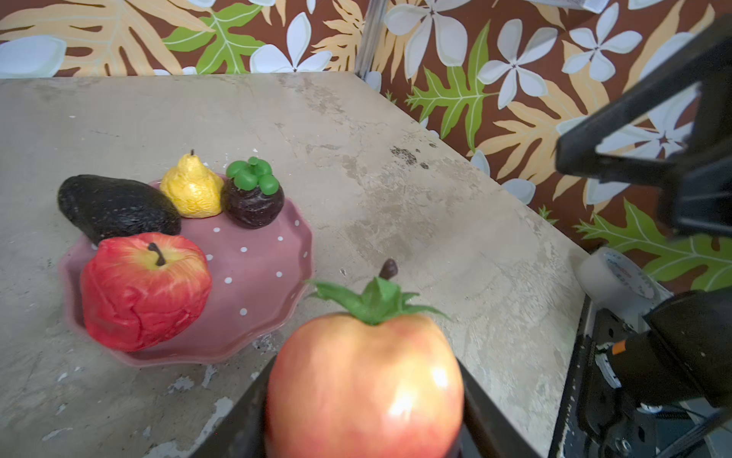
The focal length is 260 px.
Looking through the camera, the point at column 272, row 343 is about 23cm away.
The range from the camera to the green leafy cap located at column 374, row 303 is 8cm.
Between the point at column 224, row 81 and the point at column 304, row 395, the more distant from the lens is the point at column 224, row 81.
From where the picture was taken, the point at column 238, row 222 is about 28cm away.
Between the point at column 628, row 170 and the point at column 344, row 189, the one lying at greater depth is the point at column 344, row 189.
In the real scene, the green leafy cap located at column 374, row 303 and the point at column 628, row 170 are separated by 12cm, point to point.
